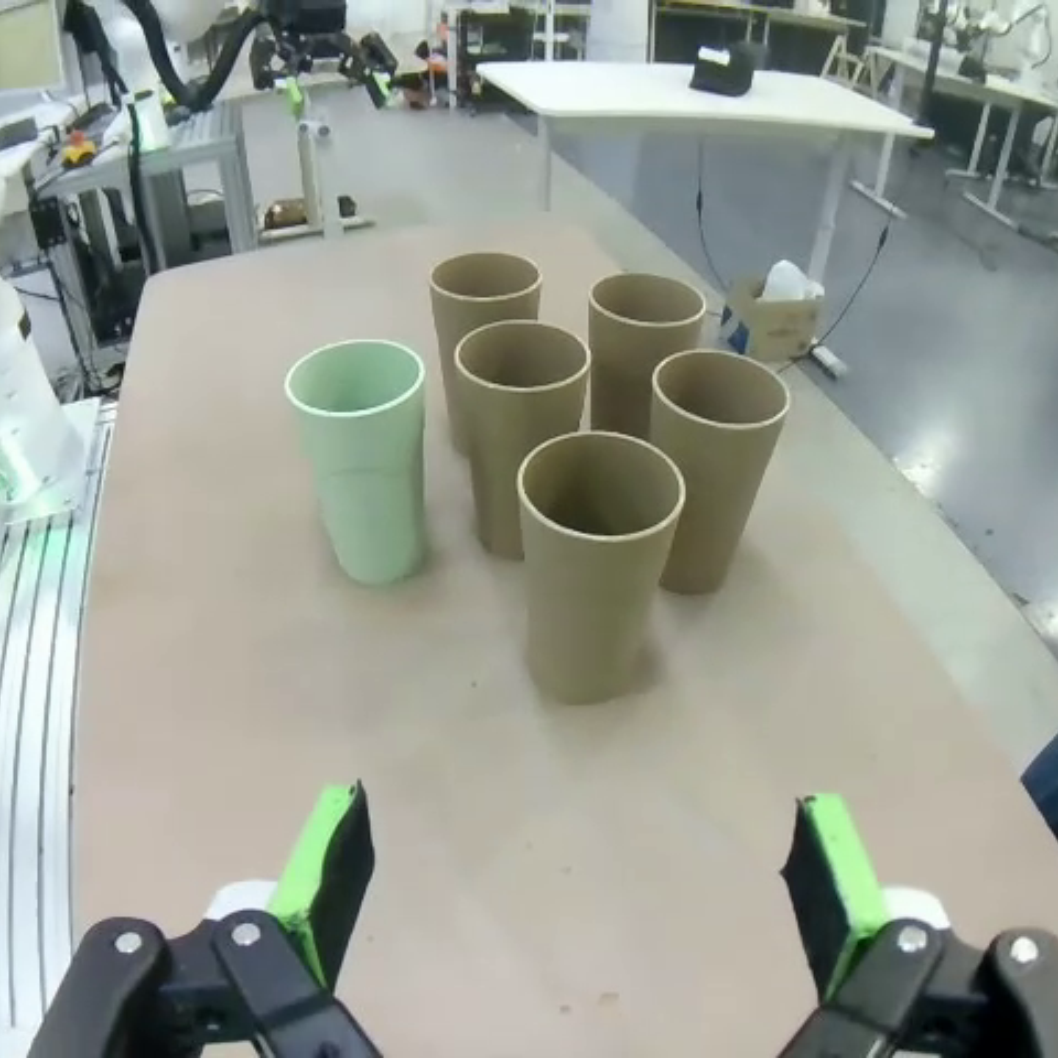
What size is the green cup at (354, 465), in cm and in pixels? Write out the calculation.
Actual span ≈ 17.0 cm
Opposite edges: (354, 340), (354, 578)
Apparent span = 578 - 340 = 238 px
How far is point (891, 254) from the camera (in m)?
3.36
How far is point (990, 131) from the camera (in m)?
4.48
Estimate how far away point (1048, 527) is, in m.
1.99
